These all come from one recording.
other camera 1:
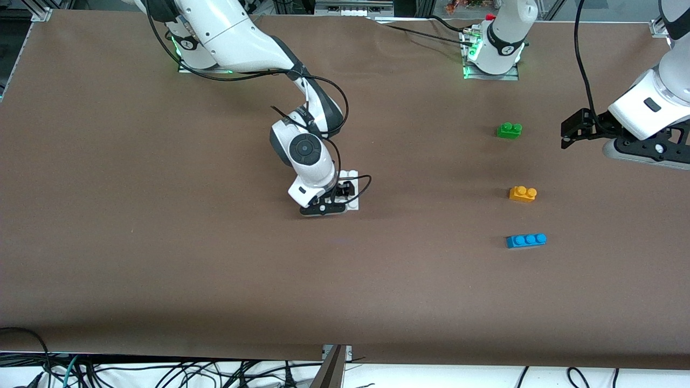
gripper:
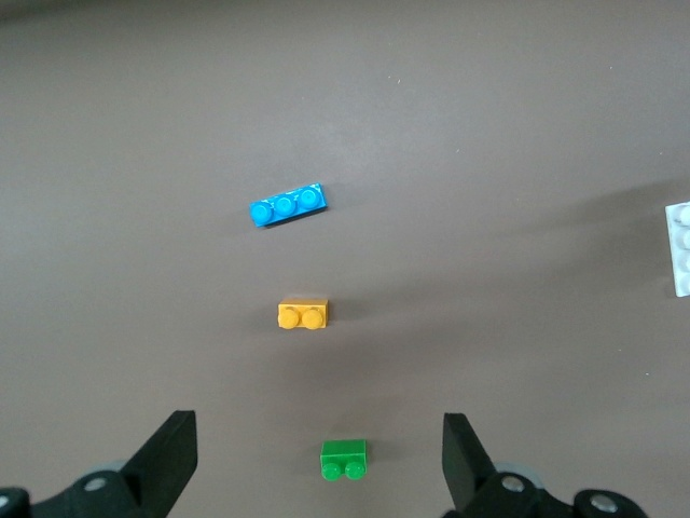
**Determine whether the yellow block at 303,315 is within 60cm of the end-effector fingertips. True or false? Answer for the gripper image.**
true

